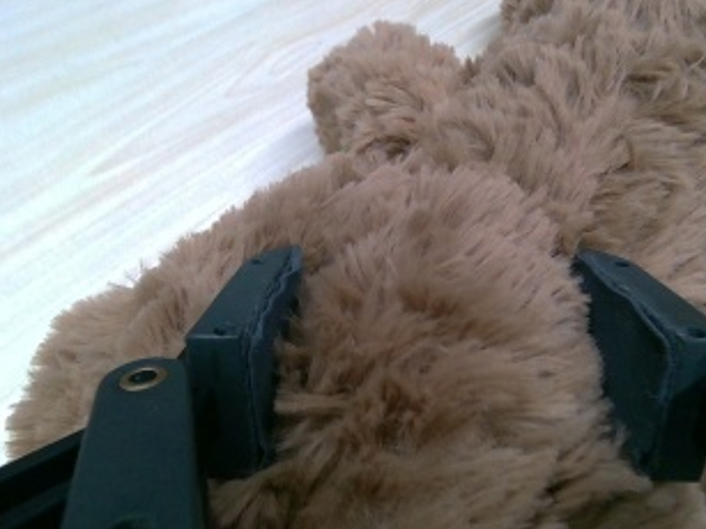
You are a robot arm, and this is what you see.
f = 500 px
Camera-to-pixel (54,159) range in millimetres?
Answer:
239 millimeters
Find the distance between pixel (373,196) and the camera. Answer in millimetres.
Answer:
118 millimeters
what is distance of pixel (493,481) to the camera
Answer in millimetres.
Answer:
73 millimeters
